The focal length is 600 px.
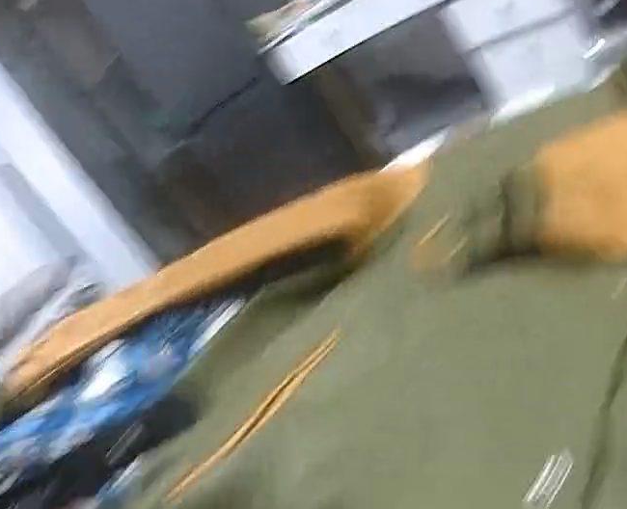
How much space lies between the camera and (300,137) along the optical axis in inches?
82.28

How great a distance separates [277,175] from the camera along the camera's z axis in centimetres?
222.5

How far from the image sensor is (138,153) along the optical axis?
2.519 m

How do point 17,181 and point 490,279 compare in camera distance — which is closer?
point 490,279

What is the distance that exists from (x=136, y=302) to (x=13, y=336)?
1455 millimetres

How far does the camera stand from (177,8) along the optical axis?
1.982 metres

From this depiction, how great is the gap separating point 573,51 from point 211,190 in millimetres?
1510

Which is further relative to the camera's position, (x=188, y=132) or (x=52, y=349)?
(x=188, y=132)

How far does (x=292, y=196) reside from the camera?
7.371ft

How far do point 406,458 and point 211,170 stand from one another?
2205mm

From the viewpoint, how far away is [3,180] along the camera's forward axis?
290.2 cm

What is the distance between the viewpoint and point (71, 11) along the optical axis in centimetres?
221.1

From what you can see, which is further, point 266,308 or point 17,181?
point 17,181

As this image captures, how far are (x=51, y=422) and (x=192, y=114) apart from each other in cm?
191.2

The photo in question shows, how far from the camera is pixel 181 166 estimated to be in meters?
2.464

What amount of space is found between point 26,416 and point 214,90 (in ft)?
5.926

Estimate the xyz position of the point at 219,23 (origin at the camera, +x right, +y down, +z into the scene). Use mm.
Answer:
(-341, -820, 1965)

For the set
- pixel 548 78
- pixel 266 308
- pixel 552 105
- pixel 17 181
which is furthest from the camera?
pixel 17 181

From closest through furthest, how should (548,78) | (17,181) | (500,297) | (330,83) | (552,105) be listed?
(500,297) < (552,105) < (548,78) < (330,83) < (17,181)

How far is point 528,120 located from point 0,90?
2.764m

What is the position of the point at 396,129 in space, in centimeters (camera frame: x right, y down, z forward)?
(28.0, -45.2, 208.8)

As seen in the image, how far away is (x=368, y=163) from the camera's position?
2249 mm

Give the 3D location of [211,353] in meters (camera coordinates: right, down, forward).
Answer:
(-0.077, 0.072, 0.442)
